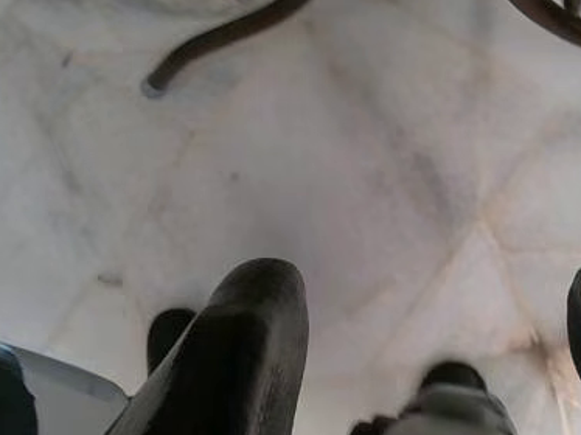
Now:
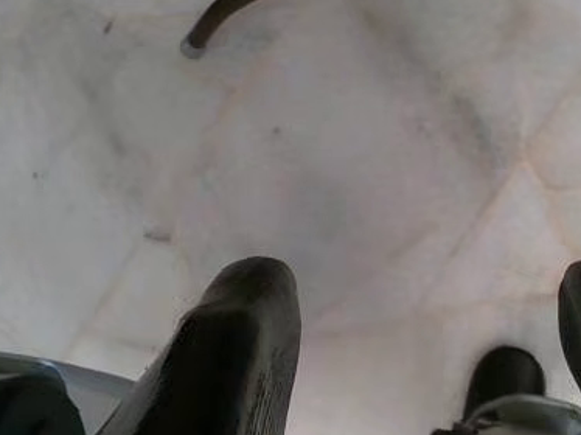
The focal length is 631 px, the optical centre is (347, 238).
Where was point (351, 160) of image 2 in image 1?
[311, 212]
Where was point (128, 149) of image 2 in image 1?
[81, 187]
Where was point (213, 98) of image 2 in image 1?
[173, 140]
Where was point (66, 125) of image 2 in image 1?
[17, 157]
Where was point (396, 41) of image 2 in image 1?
[360, 94]
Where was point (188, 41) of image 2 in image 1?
[149, 80]
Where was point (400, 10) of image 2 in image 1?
[364, 63]
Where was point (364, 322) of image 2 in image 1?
[317, 376]
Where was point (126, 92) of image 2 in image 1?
[82, 128]
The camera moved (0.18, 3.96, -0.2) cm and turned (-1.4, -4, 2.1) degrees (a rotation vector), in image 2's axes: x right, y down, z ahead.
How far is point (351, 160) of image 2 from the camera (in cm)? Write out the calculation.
Match in image 1: (311, 212)
Lens distortion: small
Corrected for the turn = (311, 212) rotated by (1.4, 4, -2.1) degrees = (354, 197)
Disparity in y = 197 - 160 = 37 px
Pixels from centre = 197 - 238 = -41 px
Depth = (focal length × move down - pixels from centre × move ahead) / disparity = (631 × 3.96 - (-41) × (-0.2)) / 37 = (2498.76 - 8.2) / 37 = 2490.56 / 37 = 67.3 cm
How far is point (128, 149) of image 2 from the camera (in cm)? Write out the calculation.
Match in image 1: (81, 187)
Lens distortion: small
Corrected for the turn = (81, 187) rotated by (1.4, 4, -2.1) degrees = (129, 182)
Disparity in y = 182 - 149 = 33 px
Pixels from centre = 182 - 238 = -56 px
Depth = (focal length × move down - pixels from centre × move ahead) / disparity = (631 × 3.96 - (-56) × (-0.2)) / 33 = (2498.76 - 11.2) / 33 = 2487.56 / 33 = 75.4 cm
